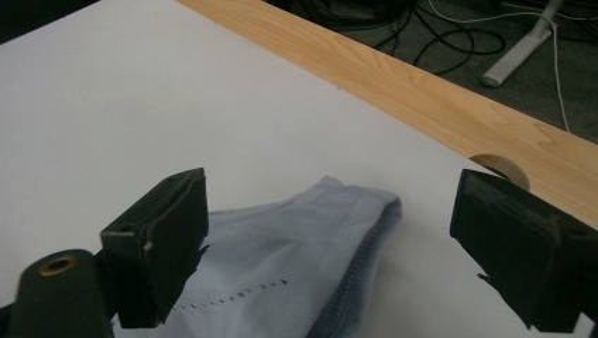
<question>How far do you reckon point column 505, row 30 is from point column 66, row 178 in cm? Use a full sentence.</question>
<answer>The direct distance between point column 505, row 30 and point column 66, row 178 works out to 173.6 centimeters.</answer>
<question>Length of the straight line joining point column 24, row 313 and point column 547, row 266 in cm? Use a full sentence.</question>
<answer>Measured in 3D, the distance from point column 24, row 313 to point column 547, row 266 is 9.7 centimeters.</answer>
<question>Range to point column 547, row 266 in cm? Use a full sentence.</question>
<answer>Relative to the camera, point column 547, row 266 sits at a depth of 6.4 centimeters.</answer>
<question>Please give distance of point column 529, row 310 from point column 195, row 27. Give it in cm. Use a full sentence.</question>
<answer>Point column 529, row 310 and point column 195, row 27 sit about 42.4 centimeters from each other.</answer>
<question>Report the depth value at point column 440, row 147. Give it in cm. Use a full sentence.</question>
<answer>In camera coordinates, point column 440, row 147 has a depth of 24.9 centimeters.</answer>
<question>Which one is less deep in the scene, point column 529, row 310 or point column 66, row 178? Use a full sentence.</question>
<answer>In this photo, of point column 529, row 310 and point column 66, row 178, the one closer to the camera is point column 529, row 310.</answer>
